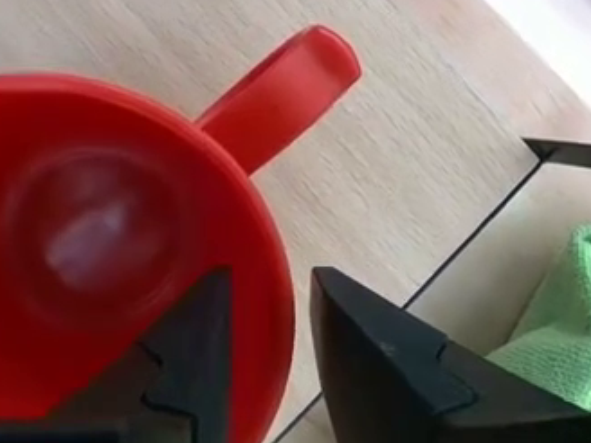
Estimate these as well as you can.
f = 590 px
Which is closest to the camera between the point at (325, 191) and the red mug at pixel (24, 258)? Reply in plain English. Between the point at (325, 191) and the red mug at pixel (24, 258), the one more in the foreground is the red mug at pixel (24, 258).
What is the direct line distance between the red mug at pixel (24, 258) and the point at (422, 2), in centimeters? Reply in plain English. The distance of the red mug at pixel (24, 258) from the point at (422, 2) is about 18 centimeters.
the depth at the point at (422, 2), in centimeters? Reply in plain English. The point at (422, 2) has a depth from the camera of 24 centimeters.
